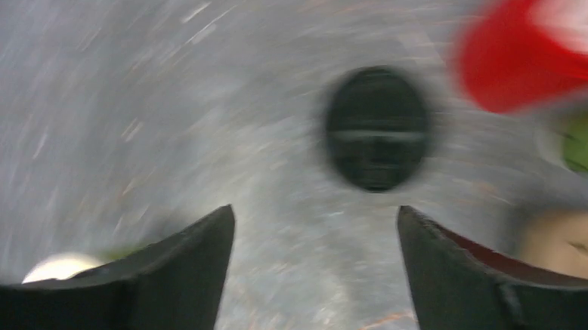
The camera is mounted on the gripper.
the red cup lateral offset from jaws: right 13.9 cm
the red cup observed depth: 22.2 cm
